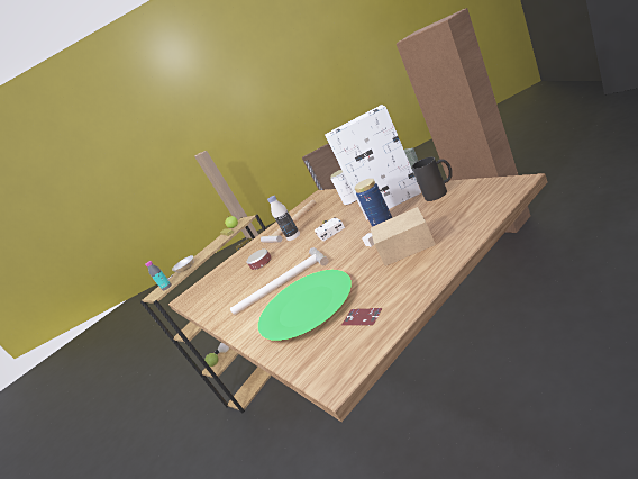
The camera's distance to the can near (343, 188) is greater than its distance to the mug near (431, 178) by 0.3 meters.
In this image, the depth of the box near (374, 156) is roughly 1.3 meters.
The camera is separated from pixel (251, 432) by 2.1 meters.
